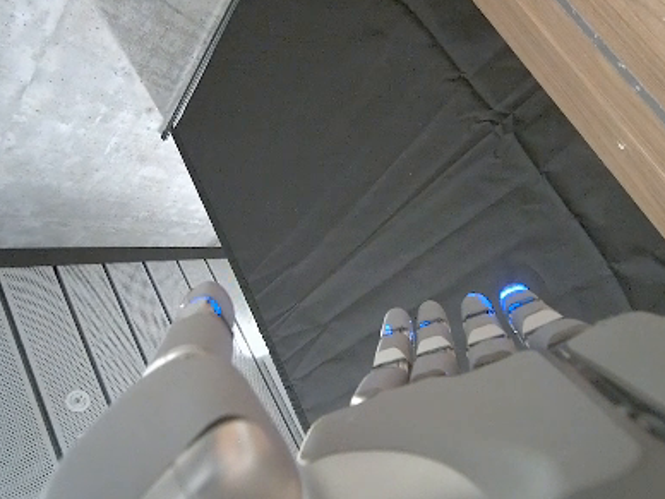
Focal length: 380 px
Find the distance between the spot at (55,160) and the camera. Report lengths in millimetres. About 1245 mm
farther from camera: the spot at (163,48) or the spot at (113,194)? The spot at (113,194)
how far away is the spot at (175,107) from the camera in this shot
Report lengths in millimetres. About 1349 mm
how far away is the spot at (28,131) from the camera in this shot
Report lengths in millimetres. About 1119 mm
